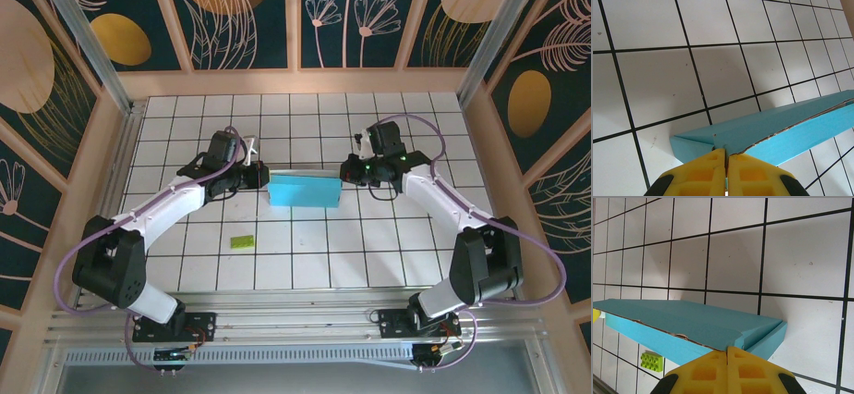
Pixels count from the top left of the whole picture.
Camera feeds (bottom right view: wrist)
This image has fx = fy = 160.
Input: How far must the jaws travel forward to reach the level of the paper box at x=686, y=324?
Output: Roughly 1.4 inches.
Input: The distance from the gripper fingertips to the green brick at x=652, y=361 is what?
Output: Around 12.4 inches to the green brick at x=652, y=361.
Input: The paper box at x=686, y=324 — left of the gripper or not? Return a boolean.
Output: true
